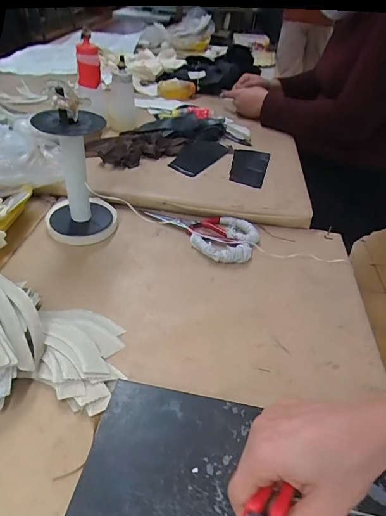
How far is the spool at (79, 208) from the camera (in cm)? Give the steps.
Edges: (67, 107), (87, 245)
Physical size ~ 21.1 cm
Size in pixels = sqrt((87 - 67)**2 + (245 - 107)**2) = 139 px
Focal length ~ 360 px
Distance from the camera = focal length * physical size / size in pixels = 360 * 21.1 / 139 = 54.6 cm
